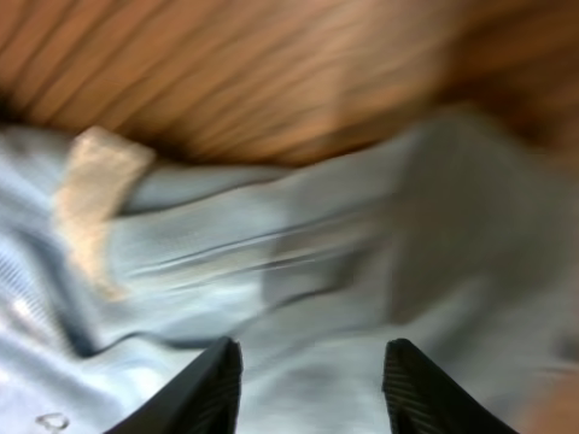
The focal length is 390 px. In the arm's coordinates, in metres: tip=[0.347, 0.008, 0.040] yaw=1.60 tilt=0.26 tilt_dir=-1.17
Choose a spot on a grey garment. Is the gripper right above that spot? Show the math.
Grey garment: at (407, 240)
Going straight down, the gripper lands at: (337, 273)
Error right in the image ≈ 0.020 m
Error up in the image ≈ 0.012 m
Image right, in the arm's axes = (cos(yaw), sin(yaw)) = (cos(1.60), sin(1.60)) = (-0.029, 1.000)
Image up, in the arm's axes = (-sin(yaw), cos(yaw)) = (-1.000, -0.029)
Move = error right × image right + error up × image up = 0.020 × (-0.029, 1.000) + 0.012 × (-1.000, -0.029) = (-0.013, 0.020) m
Goal = tip + move = (0.347, 0.008) + (-0.013, 0.020) = (0.334, 0.028) m
Length of the move = √((-0.013)² + 0.020²) = 0.024 m
Lined up (within 0.02 m)? 0.024 ≥ 0.02, so no
